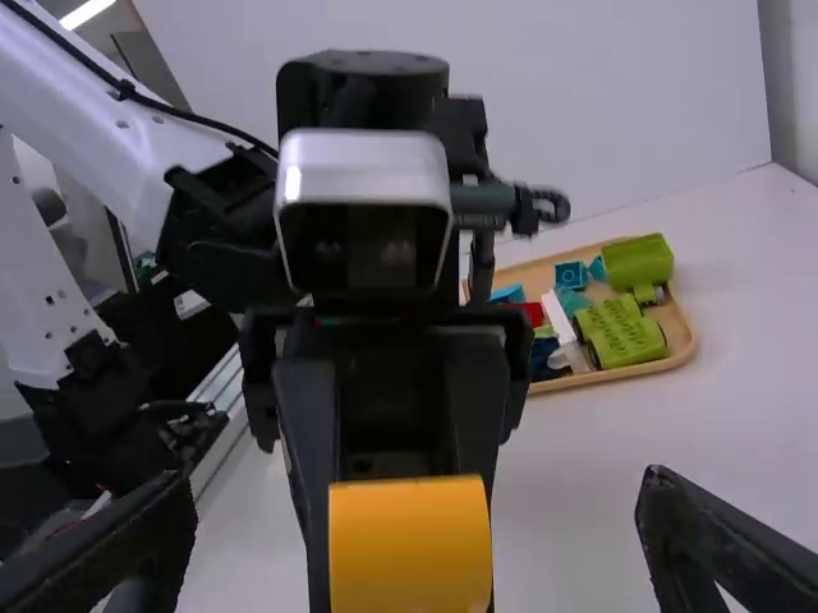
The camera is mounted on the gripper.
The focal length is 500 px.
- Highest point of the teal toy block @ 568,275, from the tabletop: 30 millimetres
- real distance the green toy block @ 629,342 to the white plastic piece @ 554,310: 96 millimetres
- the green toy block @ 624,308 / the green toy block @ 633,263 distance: 58 millimetres
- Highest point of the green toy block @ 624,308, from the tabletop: 29 millimetres
